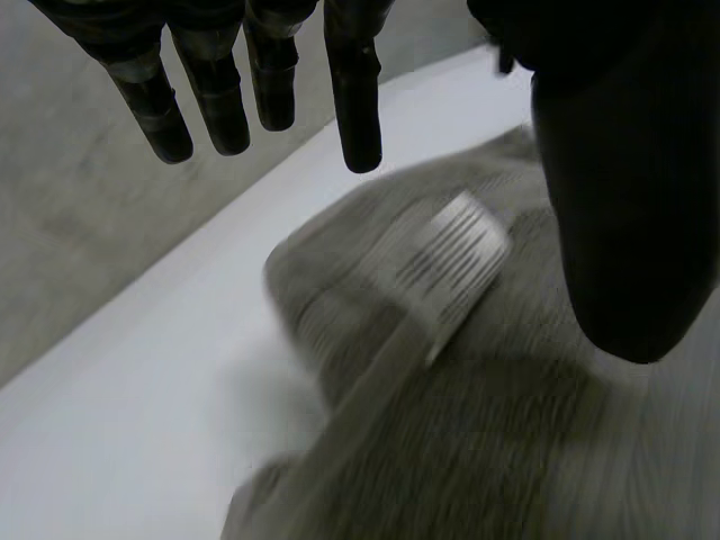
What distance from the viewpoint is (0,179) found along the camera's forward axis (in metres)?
0.50

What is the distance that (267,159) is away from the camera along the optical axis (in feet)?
2.40

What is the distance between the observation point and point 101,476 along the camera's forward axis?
297 mm

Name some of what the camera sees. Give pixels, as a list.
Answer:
- striped label [451,264]

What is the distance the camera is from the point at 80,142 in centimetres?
54.8

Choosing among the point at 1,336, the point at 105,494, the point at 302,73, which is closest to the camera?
the point at 105,494

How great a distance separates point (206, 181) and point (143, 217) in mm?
108

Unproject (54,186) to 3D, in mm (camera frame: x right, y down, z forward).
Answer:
(-372, -106, 531)

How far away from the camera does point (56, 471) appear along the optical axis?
1.062 ft

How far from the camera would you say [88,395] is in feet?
1.30

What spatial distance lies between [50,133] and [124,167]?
87 millimetres

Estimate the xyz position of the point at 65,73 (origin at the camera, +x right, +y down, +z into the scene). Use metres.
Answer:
(-0.361, -0.245, 0.534)

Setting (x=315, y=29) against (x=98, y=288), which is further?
(x=315, y=29)

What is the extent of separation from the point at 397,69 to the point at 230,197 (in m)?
0.49

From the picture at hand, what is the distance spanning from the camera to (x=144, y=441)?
0.31 meters

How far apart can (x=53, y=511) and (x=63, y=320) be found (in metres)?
0.32

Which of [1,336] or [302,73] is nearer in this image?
[1,336]

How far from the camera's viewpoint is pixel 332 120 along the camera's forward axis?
0.81m
